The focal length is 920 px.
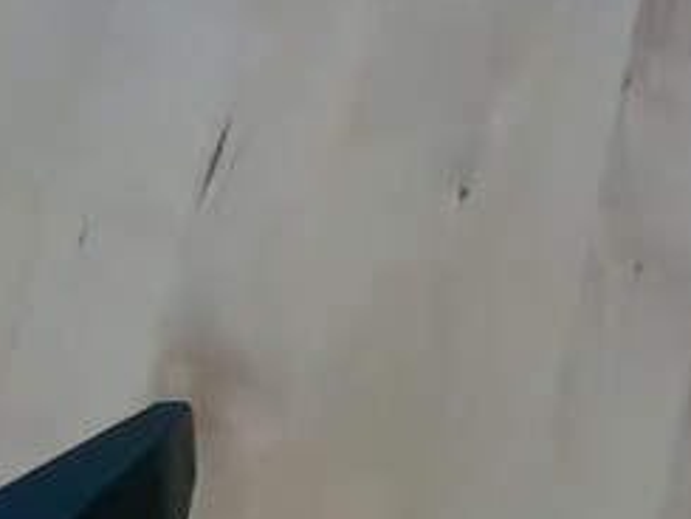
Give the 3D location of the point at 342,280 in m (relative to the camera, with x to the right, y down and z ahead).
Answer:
(-0.001, 0.008, 0.322)

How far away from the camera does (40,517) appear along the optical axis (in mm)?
75

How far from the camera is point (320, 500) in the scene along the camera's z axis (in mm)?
314

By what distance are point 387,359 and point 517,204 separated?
0.073 metres

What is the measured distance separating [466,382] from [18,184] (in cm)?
17.0

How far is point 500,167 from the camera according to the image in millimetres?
330

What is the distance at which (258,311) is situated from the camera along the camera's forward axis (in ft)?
1.047

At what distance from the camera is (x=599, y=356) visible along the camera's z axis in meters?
0.326

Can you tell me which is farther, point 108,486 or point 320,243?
point 320,243

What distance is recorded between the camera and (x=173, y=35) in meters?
0.327

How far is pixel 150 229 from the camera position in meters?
0.320

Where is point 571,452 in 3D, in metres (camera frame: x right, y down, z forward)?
(0.081, 0.069, 0.322)

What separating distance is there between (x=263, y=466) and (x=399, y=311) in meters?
0.071

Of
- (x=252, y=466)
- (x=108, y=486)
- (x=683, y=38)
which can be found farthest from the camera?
(x=683, y=38)

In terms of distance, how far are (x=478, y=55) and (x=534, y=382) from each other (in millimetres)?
120

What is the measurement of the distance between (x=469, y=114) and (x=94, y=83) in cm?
13.3

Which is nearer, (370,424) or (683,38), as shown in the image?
(370,424)

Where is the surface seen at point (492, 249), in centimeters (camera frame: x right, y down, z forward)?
(5.3, -0.3, 32.7)

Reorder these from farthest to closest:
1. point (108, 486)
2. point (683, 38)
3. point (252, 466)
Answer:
point (683, 38), point (252, 466), point (108, 486)

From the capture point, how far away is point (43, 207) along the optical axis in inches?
12.52

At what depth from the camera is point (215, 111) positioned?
0.325 metres

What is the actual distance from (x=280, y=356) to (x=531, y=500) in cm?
10.2
